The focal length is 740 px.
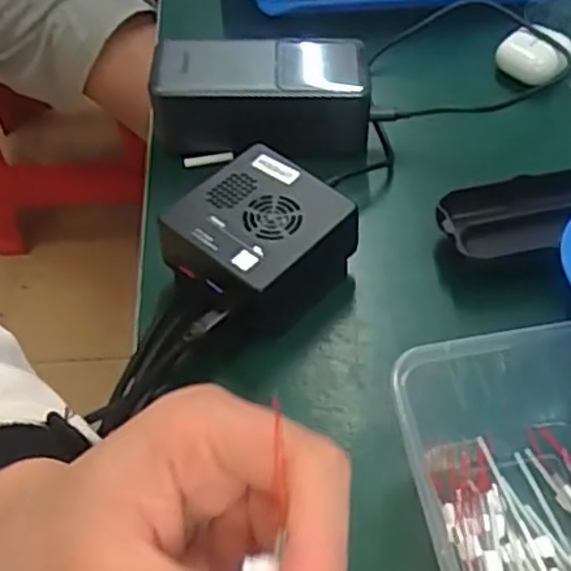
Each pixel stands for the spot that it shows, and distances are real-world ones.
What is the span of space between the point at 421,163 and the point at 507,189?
6.6 centimetres

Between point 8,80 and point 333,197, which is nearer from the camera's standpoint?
point 333,197

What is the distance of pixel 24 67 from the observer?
3.187ft

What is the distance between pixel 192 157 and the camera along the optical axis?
1.526 feet

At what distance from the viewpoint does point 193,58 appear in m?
0.448

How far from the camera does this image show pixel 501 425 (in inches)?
13.85

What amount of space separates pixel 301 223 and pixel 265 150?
0.180 ft

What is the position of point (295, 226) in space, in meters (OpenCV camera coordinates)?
(0.005, -0.029, 0.371)

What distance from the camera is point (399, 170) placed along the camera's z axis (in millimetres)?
475

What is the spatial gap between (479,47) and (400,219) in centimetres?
15.5

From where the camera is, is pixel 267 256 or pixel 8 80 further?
pixel 8 80

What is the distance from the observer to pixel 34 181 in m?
1.235

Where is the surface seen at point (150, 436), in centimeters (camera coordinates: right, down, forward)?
(-3.3, 3.7, 18.5)

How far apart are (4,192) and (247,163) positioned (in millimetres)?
964

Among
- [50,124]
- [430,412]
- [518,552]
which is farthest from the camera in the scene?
[50,124]

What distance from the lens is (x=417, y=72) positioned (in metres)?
0.523

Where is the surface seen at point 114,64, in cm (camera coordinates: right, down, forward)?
(-21.0, -27.3, 94.3)

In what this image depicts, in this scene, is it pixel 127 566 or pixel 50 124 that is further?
pixel 50 124

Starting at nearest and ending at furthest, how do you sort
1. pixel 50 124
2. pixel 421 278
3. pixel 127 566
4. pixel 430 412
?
pixel 127 566
pixel 430 412
pixel 421 278
pixel 50 124

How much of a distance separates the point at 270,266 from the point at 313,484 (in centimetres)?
20.3

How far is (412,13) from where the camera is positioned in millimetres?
545

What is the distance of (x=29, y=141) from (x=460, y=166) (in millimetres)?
1280

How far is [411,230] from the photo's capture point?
0.441 m
